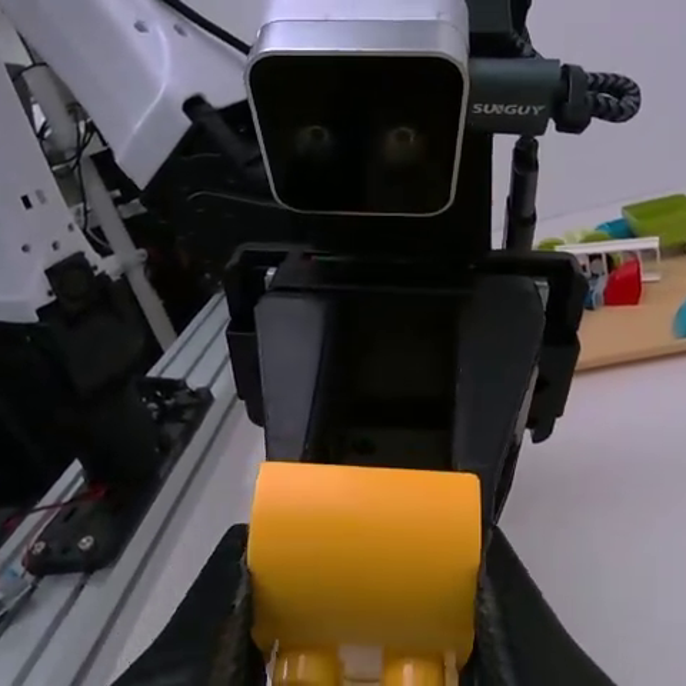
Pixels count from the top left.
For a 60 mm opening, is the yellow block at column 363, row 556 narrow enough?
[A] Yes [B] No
A

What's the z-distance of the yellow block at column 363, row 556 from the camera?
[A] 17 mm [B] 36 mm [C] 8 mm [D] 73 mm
D

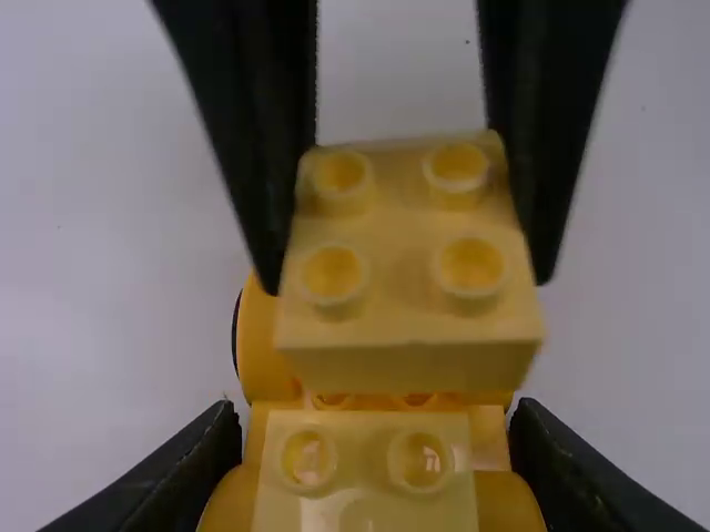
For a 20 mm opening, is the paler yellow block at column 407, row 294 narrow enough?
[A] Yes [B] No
B

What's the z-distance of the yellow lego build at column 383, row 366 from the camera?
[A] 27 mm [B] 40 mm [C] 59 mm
C

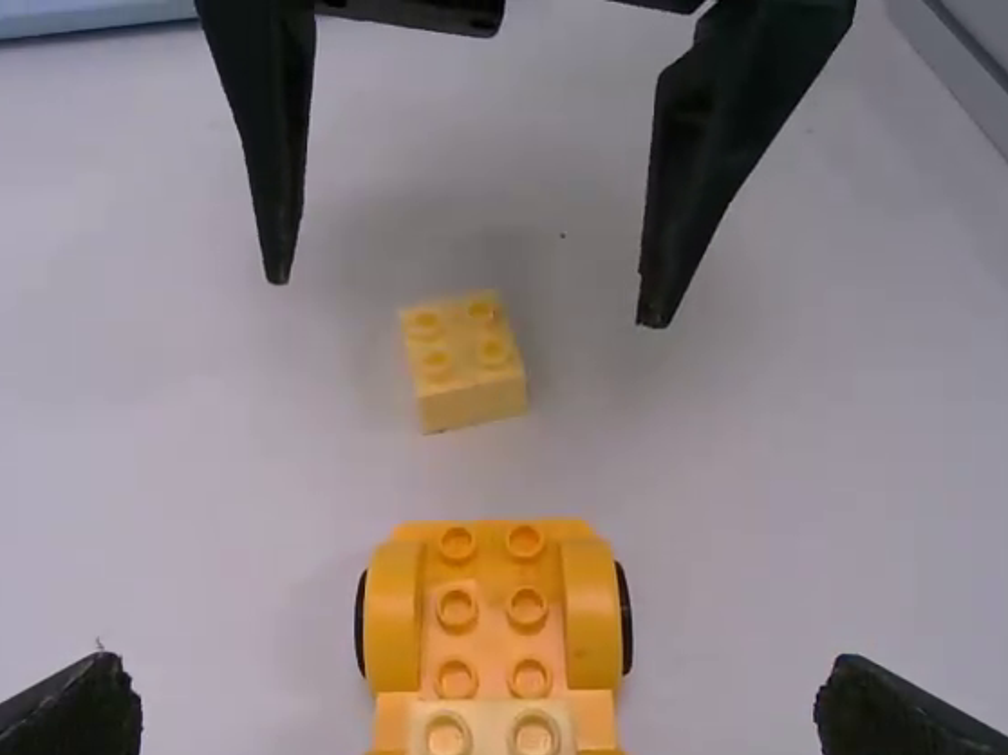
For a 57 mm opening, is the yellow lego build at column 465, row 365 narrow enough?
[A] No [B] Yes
B

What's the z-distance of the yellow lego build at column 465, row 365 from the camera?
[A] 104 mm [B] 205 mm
B

